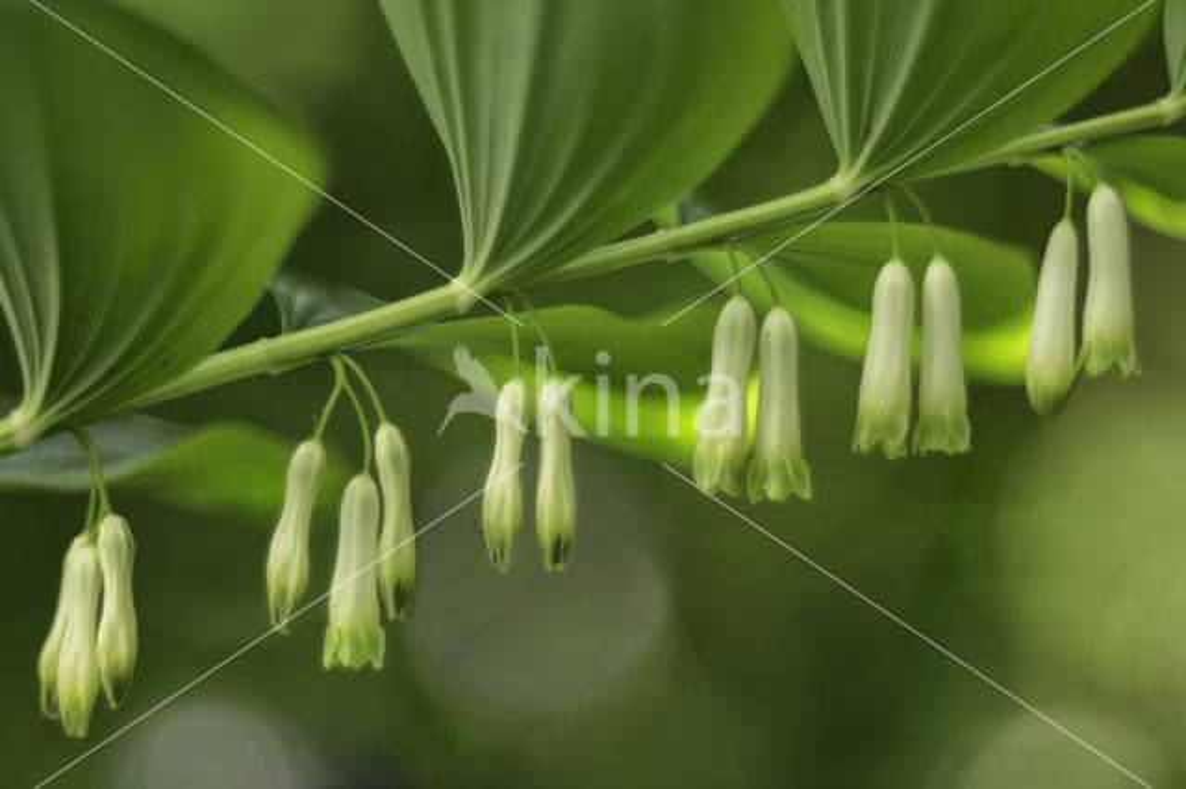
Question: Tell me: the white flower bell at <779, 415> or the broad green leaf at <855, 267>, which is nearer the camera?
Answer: The white flower bell.

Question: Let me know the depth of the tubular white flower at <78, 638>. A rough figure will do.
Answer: 150mm.

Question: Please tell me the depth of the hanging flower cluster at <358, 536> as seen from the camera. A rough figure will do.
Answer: 162mm.

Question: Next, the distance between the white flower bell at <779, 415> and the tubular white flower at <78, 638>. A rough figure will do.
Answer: 71mm.

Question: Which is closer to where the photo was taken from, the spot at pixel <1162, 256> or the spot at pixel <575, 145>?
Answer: The spot at pixel <575, 145>.

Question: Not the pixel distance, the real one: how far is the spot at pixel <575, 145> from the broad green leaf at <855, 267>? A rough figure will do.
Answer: 51mm.

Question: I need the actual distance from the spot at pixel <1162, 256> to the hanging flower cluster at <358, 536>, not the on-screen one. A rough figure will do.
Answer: 146mm.

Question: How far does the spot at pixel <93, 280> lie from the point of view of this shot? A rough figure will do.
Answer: 147mm.

